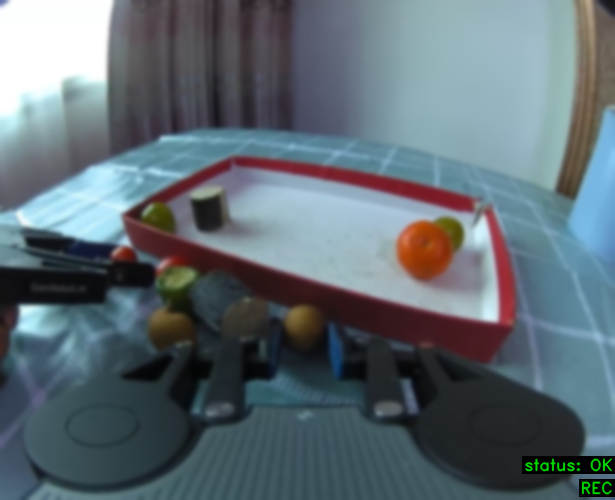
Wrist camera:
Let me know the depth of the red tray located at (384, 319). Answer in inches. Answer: The z-distance from the camera to the red tray located at (384, 319) is 6.2 inches.
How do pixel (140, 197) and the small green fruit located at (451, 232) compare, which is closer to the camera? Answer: Measured from the camera, the closer of pixel (140, 197) and the small green fruit located at (451, 232) is the small green fruit located at (451, 232).
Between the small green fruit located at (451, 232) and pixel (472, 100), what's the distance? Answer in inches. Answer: In the real scene, the small green fruit located at (451, 232) and pixel (472, 100) are separated by 36.5 inches, point to point.
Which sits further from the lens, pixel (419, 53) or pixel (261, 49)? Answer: From the camera's viewpoint, the farther of pixel (261, 49) and pixel (419, 53) is pixel (261, 49).
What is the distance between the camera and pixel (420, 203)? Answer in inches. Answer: Relative to the camera, pixel (420, 203) sits at a depth of 11.6 inches.
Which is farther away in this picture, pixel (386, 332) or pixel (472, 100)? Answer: Between pixel (386, 332) and pixel (472, 100), the more distant from the lens is pixel (472, 100).
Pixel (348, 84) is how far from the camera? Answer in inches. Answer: Relative to the camera, pixel (348, 84) sits at a depth of 42.1 inches.
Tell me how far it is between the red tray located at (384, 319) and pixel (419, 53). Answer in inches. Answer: The actual distance between the red tray located at (384, 319) and pixel (419, 53) is close to 43.8 inches.
